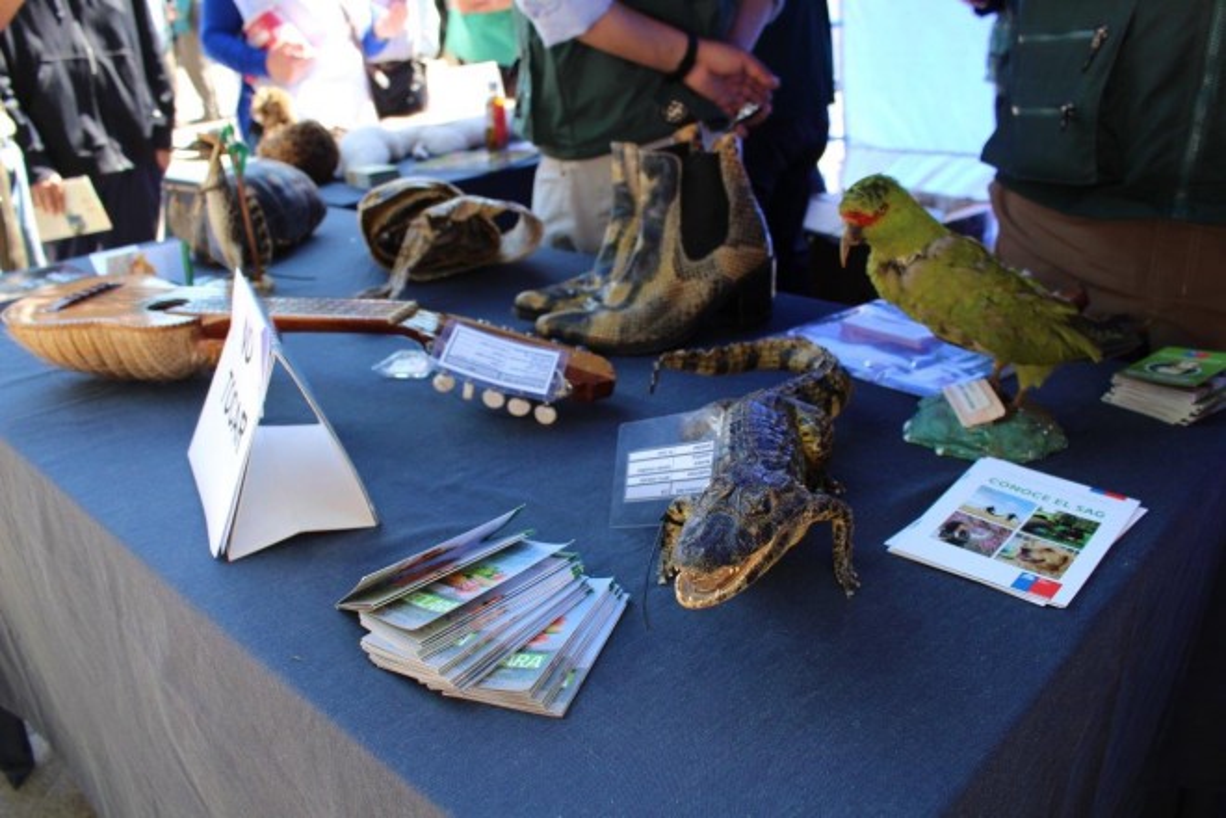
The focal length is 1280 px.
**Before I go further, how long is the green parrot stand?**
14.0 centimetres

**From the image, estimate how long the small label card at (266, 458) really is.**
21.8 centimetres

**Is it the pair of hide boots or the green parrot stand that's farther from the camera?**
the pair of hide boots

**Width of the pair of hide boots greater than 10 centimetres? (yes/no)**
yes

